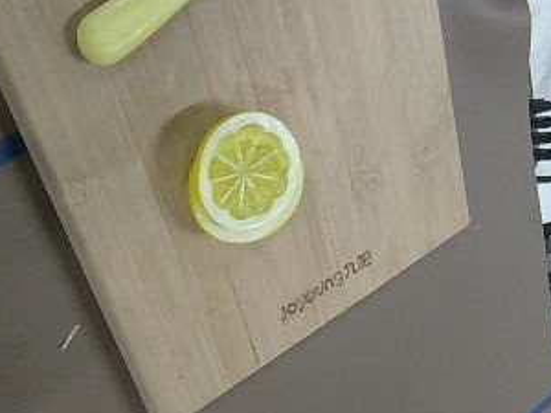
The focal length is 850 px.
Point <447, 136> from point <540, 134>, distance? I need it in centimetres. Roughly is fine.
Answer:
20
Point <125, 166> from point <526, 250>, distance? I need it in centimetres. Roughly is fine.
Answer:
34
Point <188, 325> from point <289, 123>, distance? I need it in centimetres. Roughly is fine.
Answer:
11
